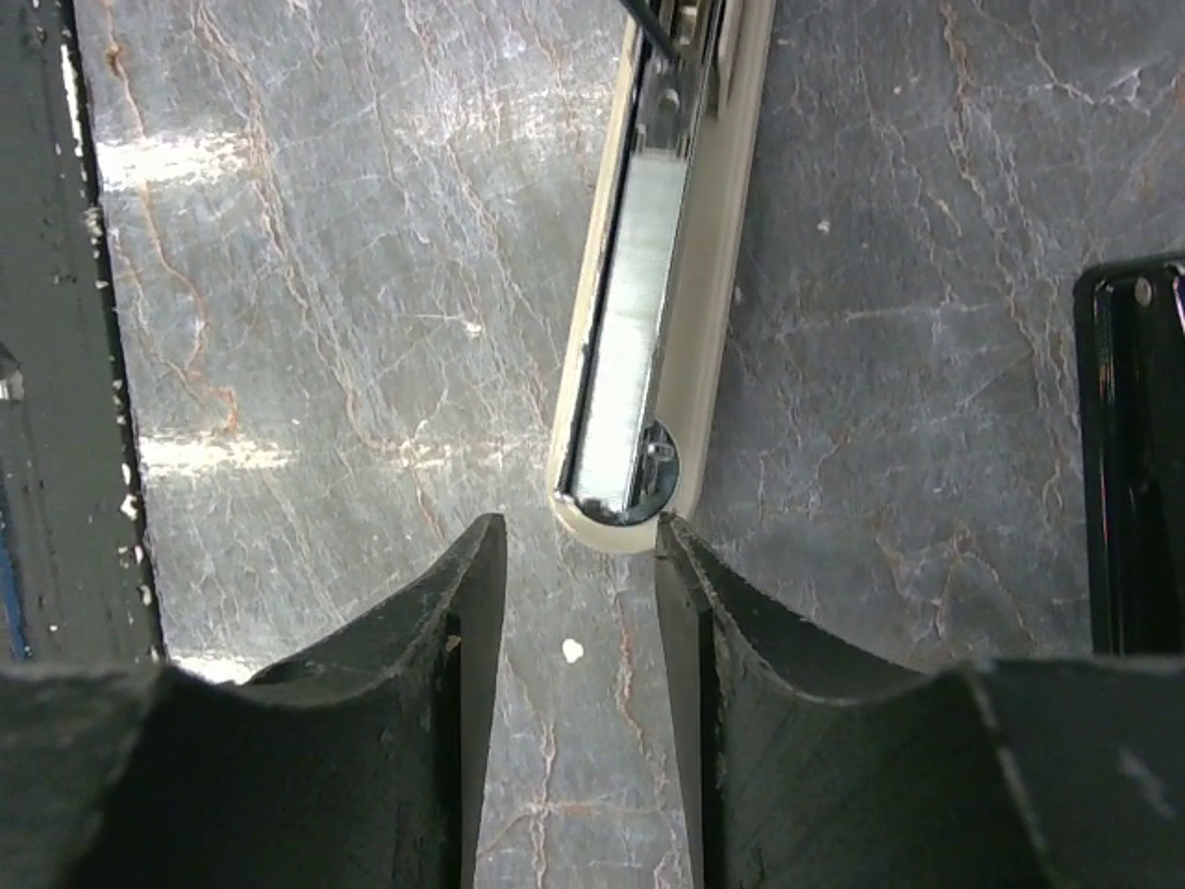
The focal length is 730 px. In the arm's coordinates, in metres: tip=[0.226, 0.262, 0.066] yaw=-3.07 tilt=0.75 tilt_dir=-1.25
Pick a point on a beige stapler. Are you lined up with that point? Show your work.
Beige stapler: pixel (632, 426)
Spot straight below the gripper: (589, 521)
Error right in the picture ~ 0.009 m
Error up in the picture ~ 0.020 m
Picture right, in the arm's axes = (cos(yaw), sin(yaw)) = (cos(-3.07), sin(-3.07)) = (-0.997, -0.072)
Picture up, in the arm's axes = (-sin(yaw), cos(yaw)) = (0.072, -0.997)
Move = error right * picture right + error up * picture up = 0.009 * (-0.997, -0.072) + 0.020 * (0.072, -0.997) = (-0.008, -0.021) m
New position = tip + move = (0.226, 0.262) + (-0.008, -0.021) = (0.218, 0.241) m
Length of the move = sqrt((-0.008)**2 + (-0.021)**2) = 0.022 m
Lined up (within 0.02 m)? 0.022 >= 0.02, so no
